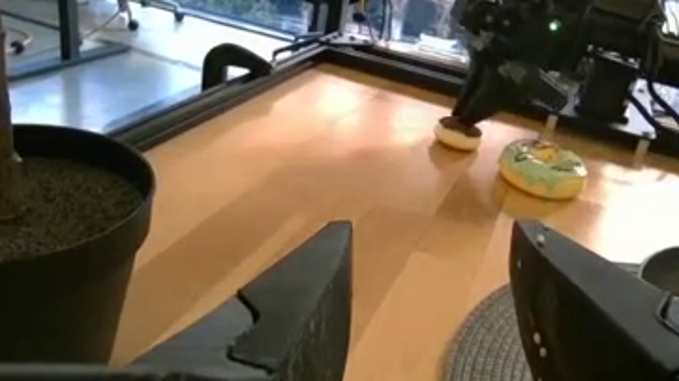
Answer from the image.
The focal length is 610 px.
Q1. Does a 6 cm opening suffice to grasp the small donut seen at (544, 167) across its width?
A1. no

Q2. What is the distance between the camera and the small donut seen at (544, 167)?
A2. 55.7 cm

